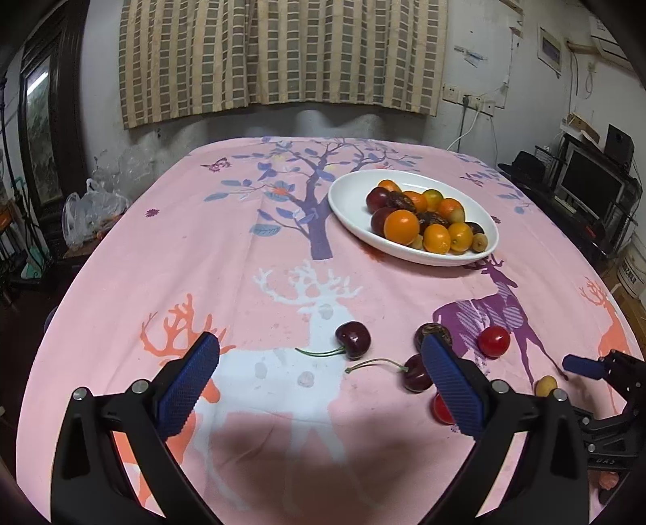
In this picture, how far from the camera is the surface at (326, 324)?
0.214 meters

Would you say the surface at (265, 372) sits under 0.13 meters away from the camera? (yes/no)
no

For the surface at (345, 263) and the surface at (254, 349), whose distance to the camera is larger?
the surface at (345, 263)

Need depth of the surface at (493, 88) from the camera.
0.796 meters

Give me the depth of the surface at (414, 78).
0.747 meters

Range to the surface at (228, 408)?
0.152 meters

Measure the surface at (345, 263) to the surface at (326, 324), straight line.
0.080 meters

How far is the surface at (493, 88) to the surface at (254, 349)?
1.503 meters

